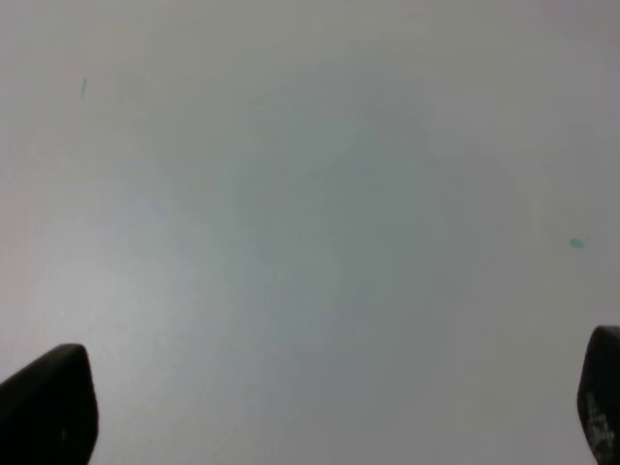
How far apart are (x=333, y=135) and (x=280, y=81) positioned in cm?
6.3

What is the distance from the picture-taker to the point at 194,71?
45.3 cm

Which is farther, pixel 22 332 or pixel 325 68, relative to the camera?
pixel 325 68

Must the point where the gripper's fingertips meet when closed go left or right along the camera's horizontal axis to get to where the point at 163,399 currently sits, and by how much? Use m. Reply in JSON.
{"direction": "left", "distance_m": 0.091}

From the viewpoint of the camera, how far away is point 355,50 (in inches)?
18.70

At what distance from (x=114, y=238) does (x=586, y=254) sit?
31.7cm

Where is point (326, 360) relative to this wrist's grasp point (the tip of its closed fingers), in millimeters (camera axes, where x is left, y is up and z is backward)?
(-4, -46, -234)

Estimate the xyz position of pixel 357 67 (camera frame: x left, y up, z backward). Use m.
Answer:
(-0.034, 0.134, -0.468)

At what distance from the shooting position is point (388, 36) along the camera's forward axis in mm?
485

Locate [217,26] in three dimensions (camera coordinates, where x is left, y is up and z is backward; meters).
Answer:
(0.078, 0.168, -0.474)

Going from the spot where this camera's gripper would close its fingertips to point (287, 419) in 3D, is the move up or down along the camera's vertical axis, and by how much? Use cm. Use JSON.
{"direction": "down", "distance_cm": 7.6}

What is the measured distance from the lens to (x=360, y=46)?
478 millimetres

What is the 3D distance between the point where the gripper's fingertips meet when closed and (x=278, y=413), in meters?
0.230

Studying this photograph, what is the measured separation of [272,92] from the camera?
1.475ft

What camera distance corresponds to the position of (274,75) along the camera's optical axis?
45.7 cm

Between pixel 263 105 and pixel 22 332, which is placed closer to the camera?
pixel 22 332

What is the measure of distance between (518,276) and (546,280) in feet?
0.061

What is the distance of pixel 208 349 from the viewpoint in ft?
1.169

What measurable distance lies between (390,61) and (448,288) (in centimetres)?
19.6

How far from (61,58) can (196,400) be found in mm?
282

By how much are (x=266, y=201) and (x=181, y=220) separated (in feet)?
0.193

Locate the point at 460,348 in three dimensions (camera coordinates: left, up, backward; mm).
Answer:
(-90, -70, -367)

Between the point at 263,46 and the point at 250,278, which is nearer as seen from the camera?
the point at 250,278

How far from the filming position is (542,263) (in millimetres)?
399

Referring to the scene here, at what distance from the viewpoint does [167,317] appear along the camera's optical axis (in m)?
0.364
